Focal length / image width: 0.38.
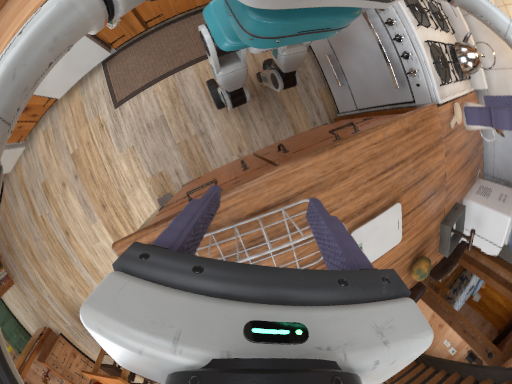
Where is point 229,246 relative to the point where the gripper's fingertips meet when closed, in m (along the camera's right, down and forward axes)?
(-0.076, 0.126, 0.264)

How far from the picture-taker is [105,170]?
1.181m

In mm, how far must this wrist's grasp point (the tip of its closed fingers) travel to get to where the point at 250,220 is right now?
254

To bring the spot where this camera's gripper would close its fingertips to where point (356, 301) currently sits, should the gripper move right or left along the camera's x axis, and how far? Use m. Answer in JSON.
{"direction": "right", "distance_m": 0.029}

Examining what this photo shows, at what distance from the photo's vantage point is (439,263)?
0.800 m

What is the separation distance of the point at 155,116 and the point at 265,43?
3.707ft

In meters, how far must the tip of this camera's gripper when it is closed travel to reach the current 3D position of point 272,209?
0.258

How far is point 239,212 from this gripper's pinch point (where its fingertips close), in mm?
252

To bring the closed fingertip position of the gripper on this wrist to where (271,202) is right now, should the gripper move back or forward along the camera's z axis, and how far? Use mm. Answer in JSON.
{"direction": "forward", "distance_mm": 250}

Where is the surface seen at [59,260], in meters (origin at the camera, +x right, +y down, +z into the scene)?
(-2.206, 0.769, 1.273)

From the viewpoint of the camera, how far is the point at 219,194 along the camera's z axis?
0.197m

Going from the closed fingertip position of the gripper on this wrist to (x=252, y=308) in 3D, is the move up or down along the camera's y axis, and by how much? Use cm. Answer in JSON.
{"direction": "down", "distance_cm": 2.6}

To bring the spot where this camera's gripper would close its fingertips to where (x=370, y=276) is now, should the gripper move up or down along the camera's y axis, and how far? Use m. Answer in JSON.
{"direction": "down", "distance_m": 0.028}

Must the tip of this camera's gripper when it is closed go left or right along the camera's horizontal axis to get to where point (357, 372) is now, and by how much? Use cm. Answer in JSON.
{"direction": "right", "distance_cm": 2.0}

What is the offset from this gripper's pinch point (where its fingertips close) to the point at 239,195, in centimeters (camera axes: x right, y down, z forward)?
(-4.7, -0.3, 23.4)

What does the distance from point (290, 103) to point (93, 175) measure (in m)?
1.627

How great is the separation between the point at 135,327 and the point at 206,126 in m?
1.321

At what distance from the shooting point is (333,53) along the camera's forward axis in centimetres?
92.6

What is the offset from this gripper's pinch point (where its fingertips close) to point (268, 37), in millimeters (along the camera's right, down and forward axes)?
(14, -303, 78)

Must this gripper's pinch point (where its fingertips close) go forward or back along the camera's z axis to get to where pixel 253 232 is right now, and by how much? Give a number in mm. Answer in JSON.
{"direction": "forward", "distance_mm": 263}
